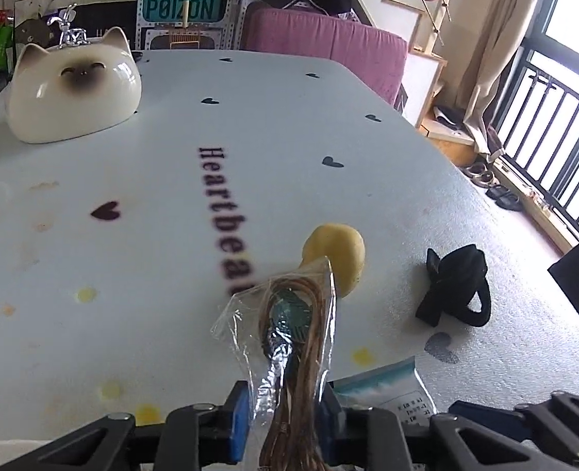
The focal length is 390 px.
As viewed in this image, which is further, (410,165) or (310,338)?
(410,165)

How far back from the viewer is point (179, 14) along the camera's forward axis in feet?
4.699

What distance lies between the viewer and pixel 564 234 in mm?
1971

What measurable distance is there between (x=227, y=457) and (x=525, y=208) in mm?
2695

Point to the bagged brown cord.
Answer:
(295, 338)

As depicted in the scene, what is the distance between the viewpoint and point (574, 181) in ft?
6.470

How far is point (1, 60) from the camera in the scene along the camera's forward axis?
1403 millimetres

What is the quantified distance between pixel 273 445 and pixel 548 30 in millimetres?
3020

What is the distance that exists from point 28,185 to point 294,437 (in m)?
0.348

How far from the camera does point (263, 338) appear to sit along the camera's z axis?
0.510ft

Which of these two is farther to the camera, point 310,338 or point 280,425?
point 310,338

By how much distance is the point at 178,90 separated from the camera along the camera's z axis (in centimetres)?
55.4

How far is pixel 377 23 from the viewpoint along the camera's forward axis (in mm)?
1696

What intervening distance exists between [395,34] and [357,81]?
114.7cm

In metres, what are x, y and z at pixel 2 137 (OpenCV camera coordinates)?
(-0.365, -0.146, 0.386)

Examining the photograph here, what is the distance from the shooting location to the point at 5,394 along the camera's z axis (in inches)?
6.51

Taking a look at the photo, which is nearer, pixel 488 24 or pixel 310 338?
pixel 310 338

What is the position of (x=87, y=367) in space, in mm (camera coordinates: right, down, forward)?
(-120, 74, 195)
